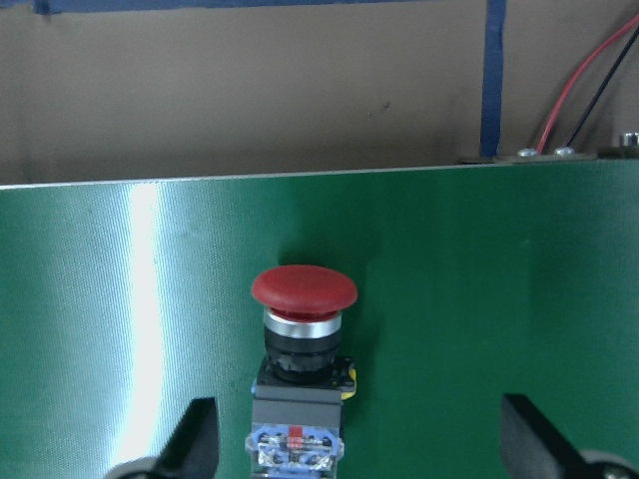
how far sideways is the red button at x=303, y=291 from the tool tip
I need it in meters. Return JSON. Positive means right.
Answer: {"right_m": -0.02}
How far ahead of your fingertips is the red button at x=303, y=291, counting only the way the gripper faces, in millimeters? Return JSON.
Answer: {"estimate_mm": 15}
